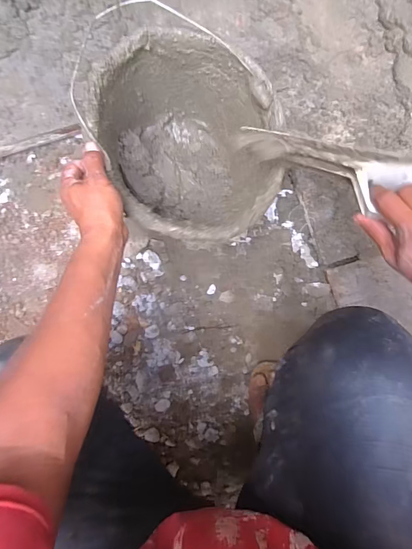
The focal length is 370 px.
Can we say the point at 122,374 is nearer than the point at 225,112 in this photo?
No

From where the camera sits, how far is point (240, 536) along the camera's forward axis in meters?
0.337

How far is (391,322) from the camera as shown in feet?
1.157

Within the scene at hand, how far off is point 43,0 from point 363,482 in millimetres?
899

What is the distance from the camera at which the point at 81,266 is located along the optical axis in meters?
0.405

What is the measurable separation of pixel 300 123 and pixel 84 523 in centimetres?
67.6

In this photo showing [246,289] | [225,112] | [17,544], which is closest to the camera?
[17,544]

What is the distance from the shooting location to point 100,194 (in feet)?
1.426

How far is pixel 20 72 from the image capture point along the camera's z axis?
27.19 inches

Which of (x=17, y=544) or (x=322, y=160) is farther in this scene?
(x=322, y=160)

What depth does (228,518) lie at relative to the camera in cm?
36.3

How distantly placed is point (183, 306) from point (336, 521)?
0.481 meters

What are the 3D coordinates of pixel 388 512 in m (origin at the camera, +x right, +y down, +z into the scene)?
(0.146, 0.190, 0.313)

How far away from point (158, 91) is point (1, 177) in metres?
0.390

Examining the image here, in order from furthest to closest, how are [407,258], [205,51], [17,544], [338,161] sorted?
1. [205,51]
2. [338,161]
3. [407,258]
4. [17,544]

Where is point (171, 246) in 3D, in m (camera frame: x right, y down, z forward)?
(-0.070, -0.058, 0.754)

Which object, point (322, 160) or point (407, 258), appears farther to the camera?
point (322, 160)

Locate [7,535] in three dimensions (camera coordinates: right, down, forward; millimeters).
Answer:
(-131, 171, 254)

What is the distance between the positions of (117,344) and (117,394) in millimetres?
100

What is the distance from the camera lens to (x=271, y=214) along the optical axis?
28.09 inches

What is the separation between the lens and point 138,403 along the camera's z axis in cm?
77.1

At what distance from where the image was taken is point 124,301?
0.765 metres

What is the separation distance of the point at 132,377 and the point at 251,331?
0.257m
